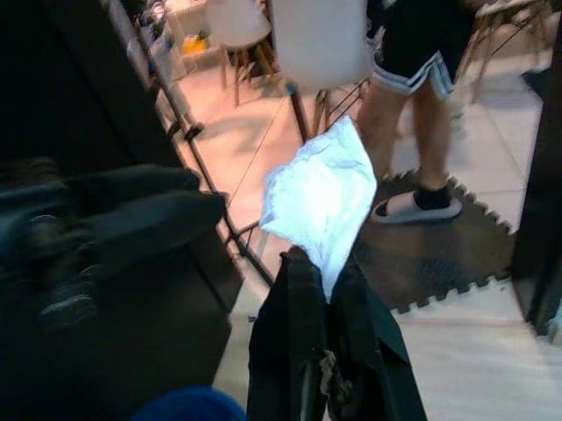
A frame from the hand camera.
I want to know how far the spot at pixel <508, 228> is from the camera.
99 cm
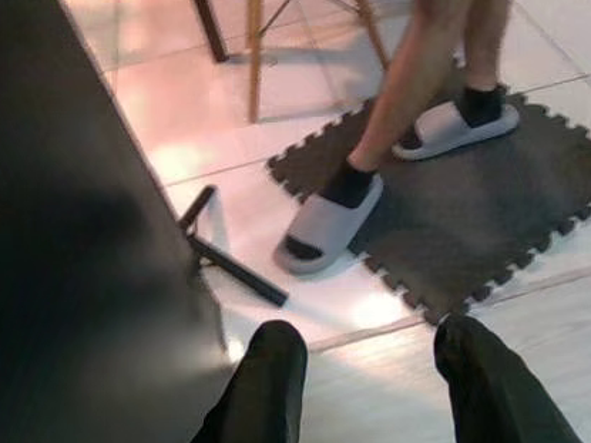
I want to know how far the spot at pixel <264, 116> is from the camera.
132 cm
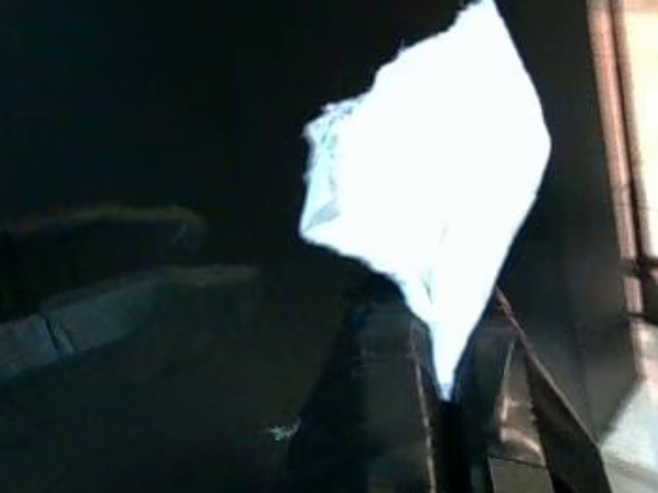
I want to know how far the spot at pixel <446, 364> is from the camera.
8 cm
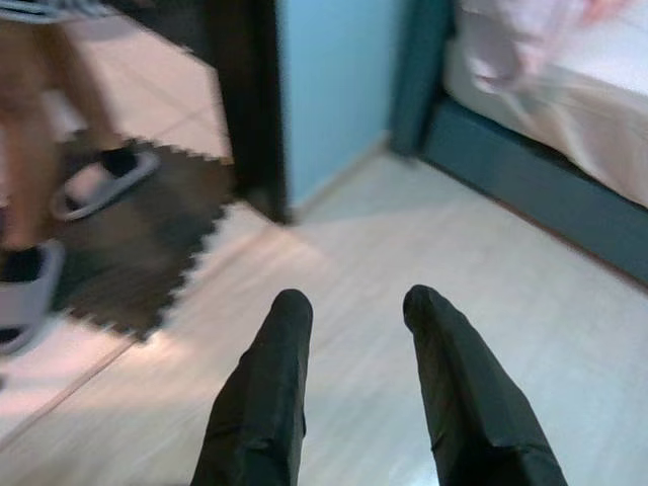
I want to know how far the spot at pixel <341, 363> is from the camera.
85 cm
